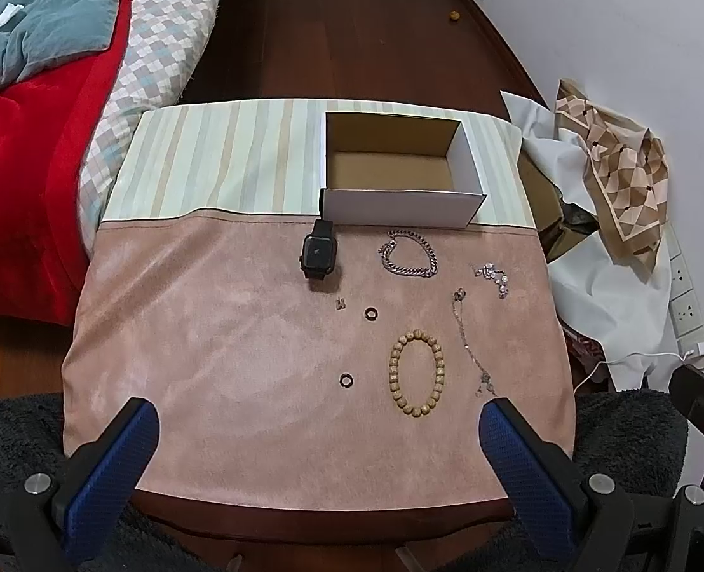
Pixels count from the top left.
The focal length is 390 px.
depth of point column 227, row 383 36.8 centimetres, roughly.
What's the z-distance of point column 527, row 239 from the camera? Depth: 47.1 centimetres.
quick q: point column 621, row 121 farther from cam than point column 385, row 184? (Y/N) Y
